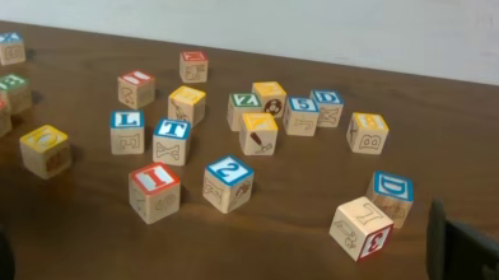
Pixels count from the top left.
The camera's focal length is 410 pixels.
Measured along the approach axis, the fingertips are short of the cube at (363, 224) by seven inches.
Aligning the TCP with the cube at (363, 224) requires a shift to the right.
